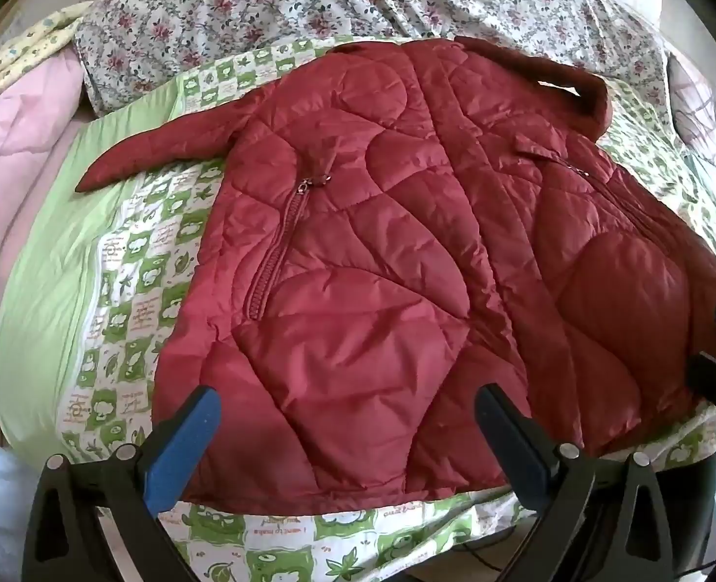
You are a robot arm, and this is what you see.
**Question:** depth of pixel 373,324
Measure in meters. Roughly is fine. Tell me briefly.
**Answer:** Looking through the camera, pixel 373,324 is about 0.19 meters away.

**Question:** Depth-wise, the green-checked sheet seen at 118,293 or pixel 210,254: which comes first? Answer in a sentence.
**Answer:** The nearer to the camera, of the green-checked sheet seen at 118,293 and pixel 210,254, is pixel 210,254.

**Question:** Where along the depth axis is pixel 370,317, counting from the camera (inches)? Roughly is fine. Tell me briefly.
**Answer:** In camera coordinates, pixel 370,317 has a depth of 8 inches.

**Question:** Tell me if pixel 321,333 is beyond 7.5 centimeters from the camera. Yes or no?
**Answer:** Yes

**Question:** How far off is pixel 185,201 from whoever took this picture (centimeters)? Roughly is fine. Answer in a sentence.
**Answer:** From where the picture was taken, pixel 185,201 is about 31 centimeters away.

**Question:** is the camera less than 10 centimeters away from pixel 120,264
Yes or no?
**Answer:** No

